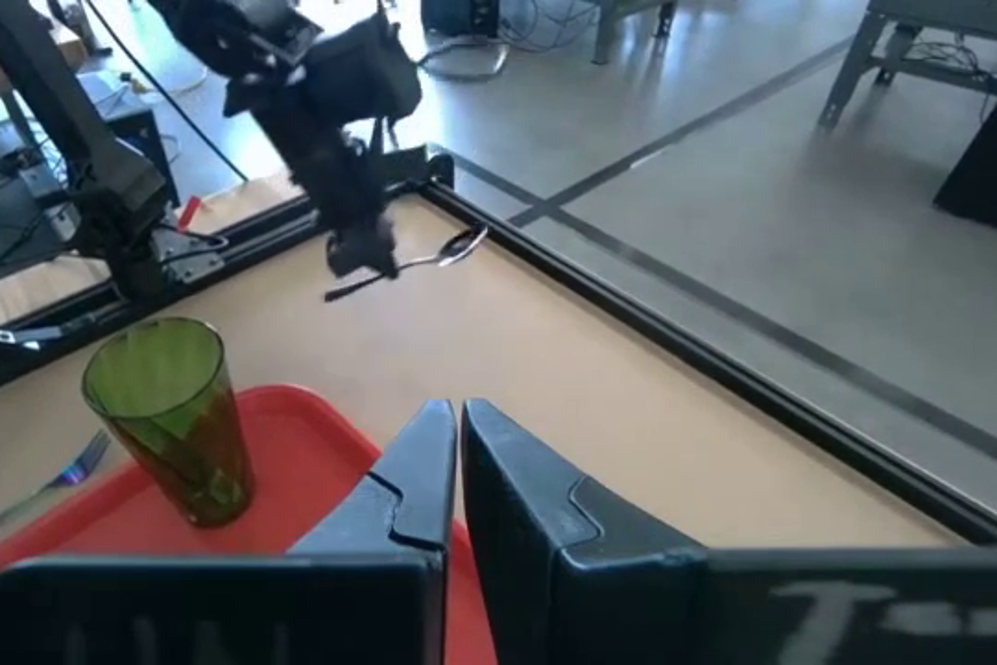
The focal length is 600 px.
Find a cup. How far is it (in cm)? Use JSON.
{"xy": [157, 388], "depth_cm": 45.5}
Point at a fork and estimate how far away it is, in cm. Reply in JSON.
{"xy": [71, 477], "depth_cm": 54.1}
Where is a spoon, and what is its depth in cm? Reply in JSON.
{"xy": [460, 246], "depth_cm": 76.1}
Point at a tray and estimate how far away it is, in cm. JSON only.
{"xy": [115, 518], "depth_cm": 50.8}
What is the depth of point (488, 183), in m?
2.87
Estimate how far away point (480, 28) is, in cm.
442.8
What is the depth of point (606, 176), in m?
2.84
